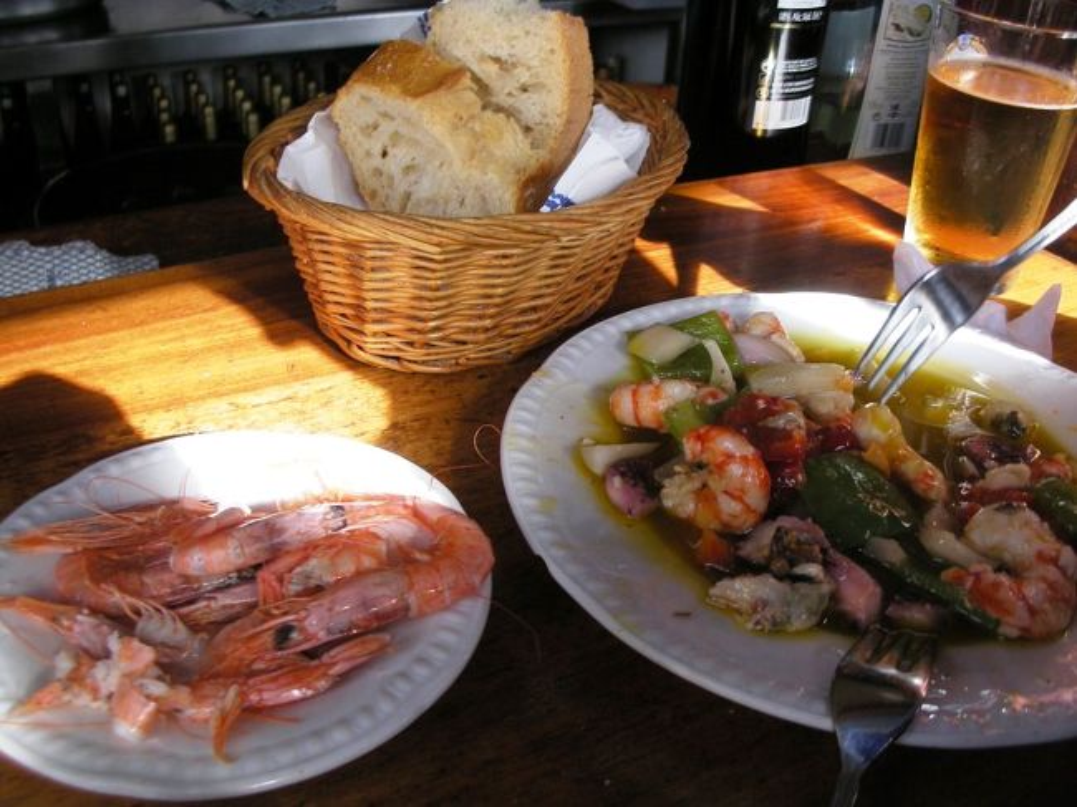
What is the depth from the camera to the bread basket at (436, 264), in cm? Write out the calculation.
Edge pixels: (244, 189), (685, 164)
True size across the view ≈ 21.3 cm
Apparent size = √((685 - 244)² + (189 - 164)²) = 442 px
Focal length ≈ 1090 px
Distance = focal length × true size / apparent size = 1090 × 21.3 / 442 = 52.5 cm
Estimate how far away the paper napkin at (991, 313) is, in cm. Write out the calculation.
Edge pixels: (892, 276), (1055, 322)
True size across the view ≈ 8.0 cm
Apparent size = √((1055 - 892)² + (322 - 276)²) = 169 px
Distance = focal length × true size / apparent size = 1090 × 8.0 / 169 = 51.6 cm
